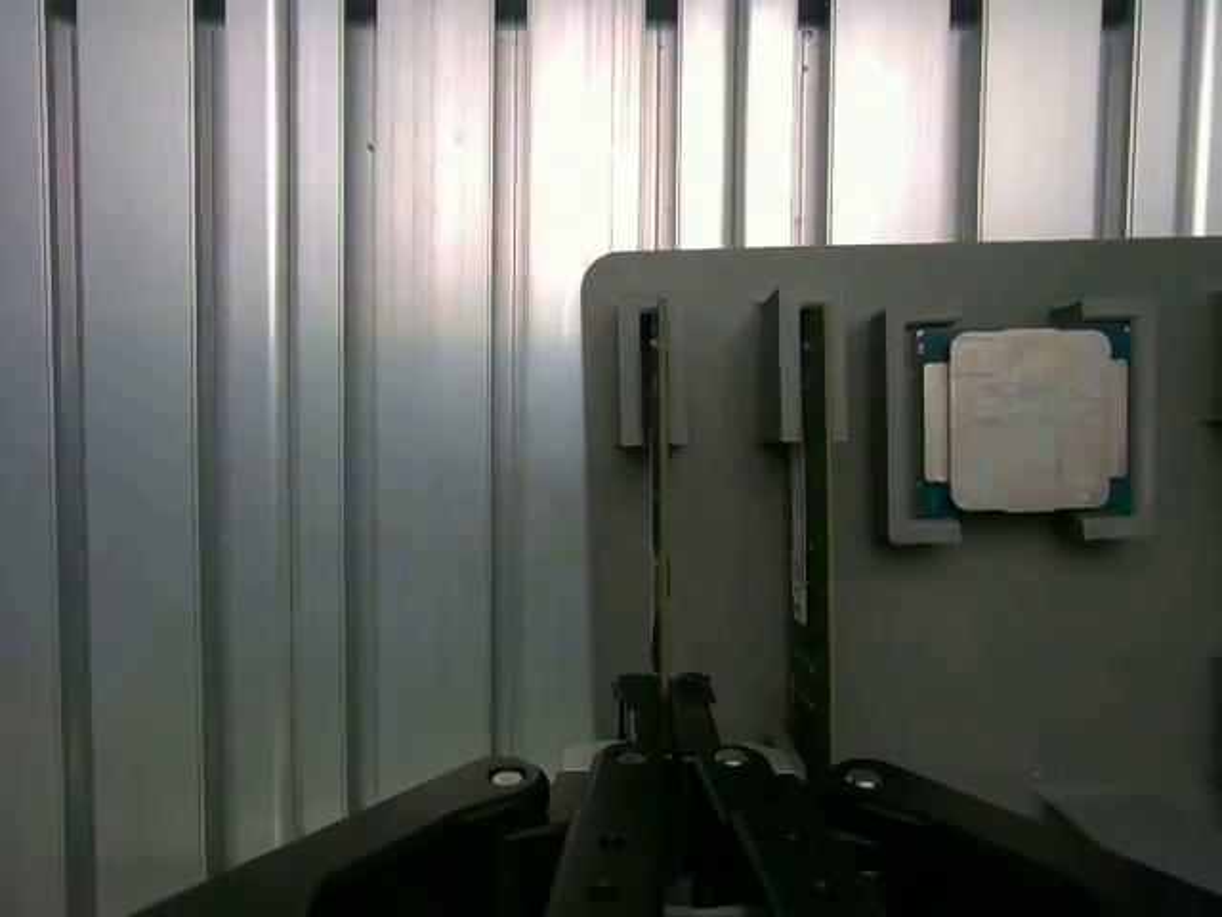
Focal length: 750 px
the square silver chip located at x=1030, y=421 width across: 4.0cm
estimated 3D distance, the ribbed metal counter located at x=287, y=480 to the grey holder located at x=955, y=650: 18.1cm
